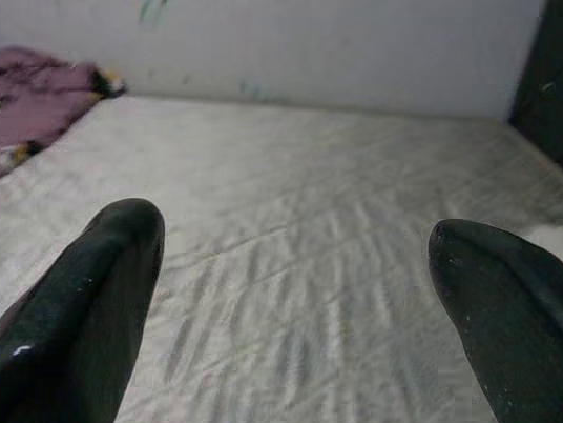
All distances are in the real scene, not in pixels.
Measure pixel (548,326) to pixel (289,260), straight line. 66 centimetres
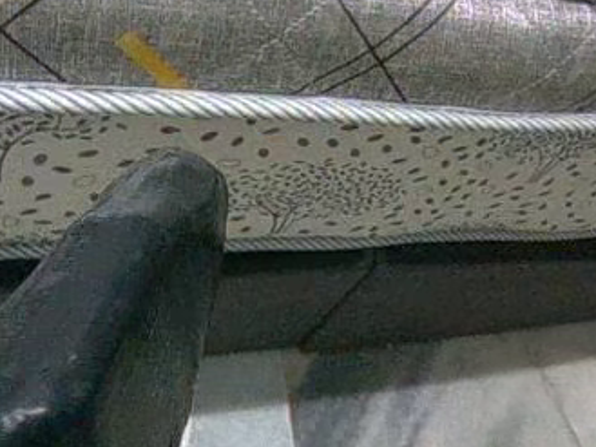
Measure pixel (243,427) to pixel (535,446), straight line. 29 centimetres
